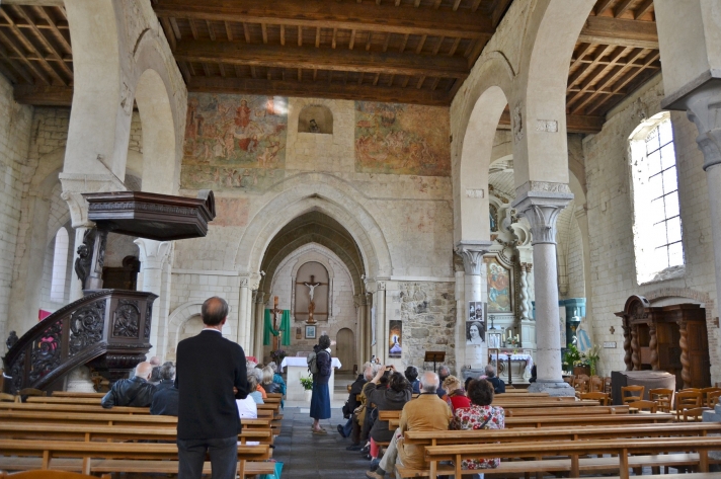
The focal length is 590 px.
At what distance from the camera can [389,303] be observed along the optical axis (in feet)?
47.1

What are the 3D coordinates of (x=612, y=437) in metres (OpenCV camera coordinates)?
(1.92, 1.52, 4.53)

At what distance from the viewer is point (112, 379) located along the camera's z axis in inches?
290

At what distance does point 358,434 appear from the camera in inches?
306

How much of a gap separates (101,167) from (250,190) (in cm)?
596

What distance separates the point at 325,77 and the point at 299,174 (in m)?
2.55

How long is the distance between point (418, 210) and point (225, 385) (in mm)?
11967

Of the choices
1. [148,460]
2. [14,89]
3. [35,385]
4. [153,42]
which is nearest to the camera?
[148,460]

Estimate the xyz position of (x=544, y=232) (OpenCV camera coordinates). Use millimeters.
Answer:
(2982, -115, 9609)

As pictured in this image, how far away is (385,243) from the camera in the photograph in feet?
47.9

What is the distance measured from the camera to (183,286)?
13.7m

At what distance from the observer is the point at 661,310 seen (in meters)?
12.1

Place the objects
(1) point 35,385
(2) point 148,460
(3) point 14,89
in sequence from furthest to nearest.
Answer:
(3) point 14,89 → (1) point 35,385 → (2) point 148,460

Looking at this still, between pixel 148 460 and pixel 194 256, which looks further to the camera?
pixel 194 256

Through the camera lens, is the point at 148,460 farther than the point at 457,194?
No

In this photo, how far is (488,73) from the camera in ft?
39.9

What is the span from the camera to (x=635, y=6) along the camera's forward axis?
1100 centimetres

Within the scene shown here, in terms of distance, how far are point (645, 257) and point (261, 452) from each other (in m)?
12.3

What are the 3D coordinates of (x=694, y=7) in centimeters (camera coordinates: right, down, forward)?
(302, -210, 535)

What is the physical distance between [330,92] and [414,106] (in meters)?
2.19

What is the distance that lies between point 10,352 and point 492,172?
592 inches

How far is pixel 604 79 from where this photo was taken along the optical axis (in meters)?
13.6

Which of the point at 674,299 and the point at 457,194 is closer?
the point at 674,299
